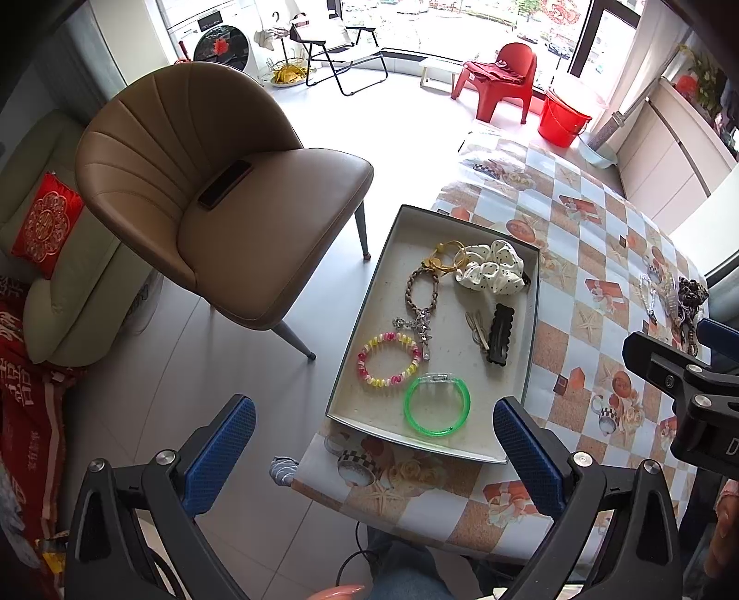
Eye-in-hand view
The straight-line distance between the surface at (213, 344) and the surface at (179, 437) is 39.7cm.
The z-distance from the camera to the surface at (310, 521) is 73.8cm.
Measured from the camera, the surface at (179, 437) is 81.9cm away.
